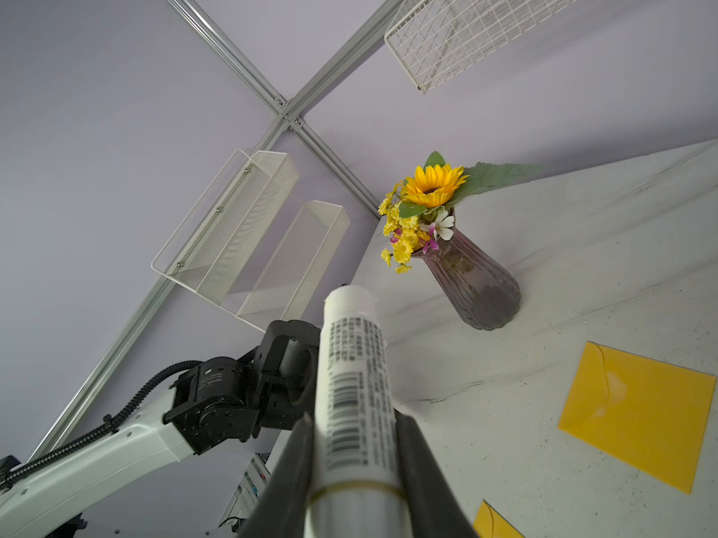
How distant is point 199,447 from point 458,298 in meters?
0.38

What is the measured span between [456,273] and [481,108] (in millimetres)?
324

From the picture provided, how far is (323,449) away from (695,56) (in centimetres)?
60.0

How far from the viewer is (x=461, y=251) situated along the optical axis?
1.384 feet

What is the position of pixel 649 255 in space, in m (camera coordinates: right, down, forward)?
(0.379, -0.017, 0.401)

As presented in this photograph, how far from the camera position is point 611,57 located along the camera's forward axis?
0.42 meters

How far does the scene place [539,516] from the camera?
345 mm

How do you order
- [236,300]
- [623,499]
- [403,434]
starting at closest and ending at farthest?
1. [403,434]
2. [623,499]
3. [236,300]

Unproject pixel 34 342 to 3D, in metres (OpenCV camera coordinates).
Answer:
(-0.582, 0.122, 0.532)

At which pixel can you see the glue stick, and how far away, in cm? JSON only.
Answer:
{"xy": [351, 354], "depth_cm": 9.4}

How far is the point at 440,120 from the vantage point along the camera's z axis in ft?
2.04

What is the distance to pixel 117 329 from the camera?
1.971ft

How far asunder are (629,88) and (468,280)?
0.34 metres

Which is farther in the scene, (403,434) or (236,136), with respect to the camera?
(236,136)

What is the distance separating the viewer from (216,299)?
58.2 centimetres

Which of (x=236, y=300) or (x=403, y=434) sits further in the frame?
(x=236, y=300)

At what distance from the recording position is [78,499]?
29.7 centimetres

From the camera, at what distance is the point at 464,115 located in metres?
0.59
